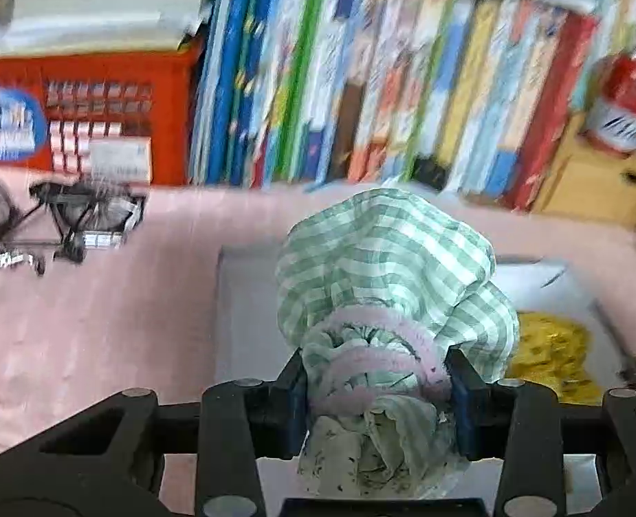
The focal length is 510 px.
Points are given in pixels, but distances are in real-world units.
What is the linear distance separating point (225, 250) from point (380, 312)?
0.26 metres

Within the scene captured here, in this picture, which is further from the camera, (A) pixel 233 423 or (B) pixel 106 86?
(B) pixel 106 86

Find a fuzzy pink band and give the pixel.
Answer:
(380, 360)

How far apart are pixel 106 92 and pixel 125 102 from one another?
0.76 inches

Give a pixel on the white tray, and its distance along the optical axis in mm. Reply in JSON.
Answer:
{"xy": [243, 312], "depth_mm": 363}

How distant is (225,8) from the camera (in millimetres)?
384

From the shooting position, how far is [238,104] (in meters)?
0.45

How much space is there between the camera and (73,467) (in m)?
0.07

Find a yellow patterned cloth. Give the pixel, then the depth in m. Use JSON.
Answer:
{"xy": [552, 353], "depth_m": 0.327}

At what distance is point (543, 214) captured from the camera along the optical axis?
1.761ft

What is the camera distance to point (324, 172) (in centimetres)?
52.1

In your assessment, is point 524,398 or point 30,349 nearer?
point 524,398

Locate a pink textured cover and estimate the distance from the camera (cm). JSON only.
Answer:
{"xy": [43, 326], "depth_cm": 32.5}

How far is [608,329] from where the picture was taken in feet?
1.19

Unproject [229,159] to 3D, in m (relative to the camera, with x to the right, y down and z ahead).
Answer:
(-0.086, -0.093, 0.482)

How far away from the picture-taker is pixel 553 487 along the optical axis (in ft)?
0.20

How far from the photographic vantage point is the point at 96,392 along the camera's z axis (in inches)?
11.65

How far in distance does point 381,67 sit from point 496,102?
132mm

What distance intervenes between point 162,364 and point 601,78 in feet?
1.64

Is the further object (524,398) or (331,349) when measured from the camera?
(331,349)

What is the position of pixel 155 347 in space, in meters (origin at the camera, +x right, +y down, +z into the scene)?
(-0.110, 0.060, 0.331)
